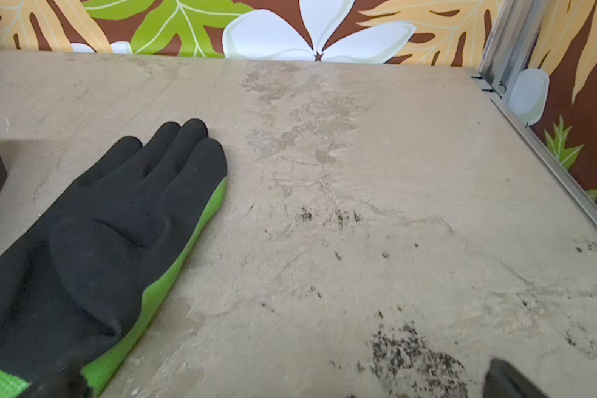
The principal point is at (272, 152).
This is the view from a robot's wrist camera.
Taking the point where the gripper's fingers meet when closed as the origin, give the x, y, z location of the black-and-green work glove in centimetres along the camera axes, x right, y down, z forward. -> (-10.2, 1.5, 10.8)
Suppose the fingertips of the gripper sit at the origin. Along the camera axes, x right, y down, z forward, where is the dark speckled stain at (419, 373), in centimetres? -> (7.1, 5.3, 10.9)
